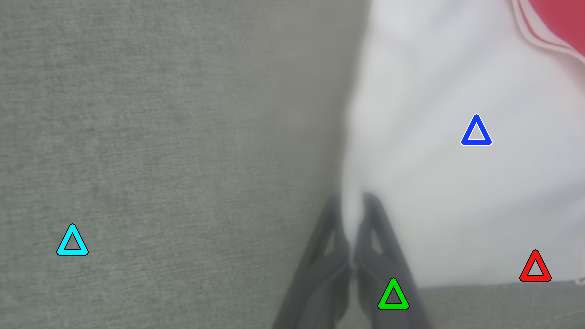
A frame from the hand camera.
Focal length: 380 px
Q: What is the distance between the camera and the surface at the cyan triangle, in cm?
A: 15.6 centimeters
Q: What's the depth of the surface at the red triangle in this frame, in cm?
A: 15.6 centimeters
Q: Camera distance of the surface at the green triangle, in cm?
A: 7.0 centimeters
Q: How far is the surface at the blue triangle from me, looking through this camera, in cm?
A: 15.5 centimeters
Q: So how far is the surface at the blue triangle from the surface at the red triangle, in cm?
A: 7.1 centimeters
